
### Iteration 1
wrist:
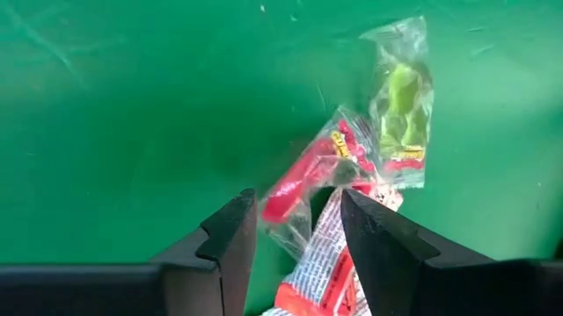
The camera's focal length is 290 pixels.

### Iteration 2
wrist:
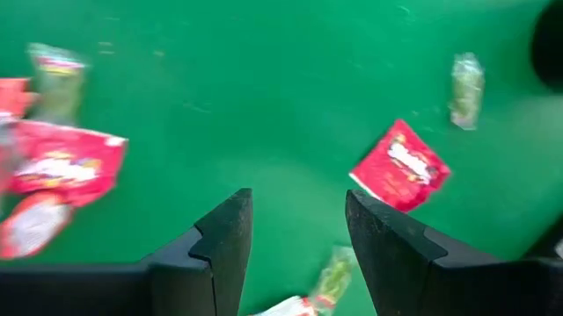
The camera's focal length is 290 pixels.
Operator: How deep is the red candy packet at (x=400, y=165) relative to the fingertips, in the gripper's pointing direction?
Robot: Around 0.165m forward.
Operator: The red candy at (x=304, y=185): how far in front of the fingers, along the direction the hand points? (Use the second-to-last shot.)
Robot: Close to 0.014m.
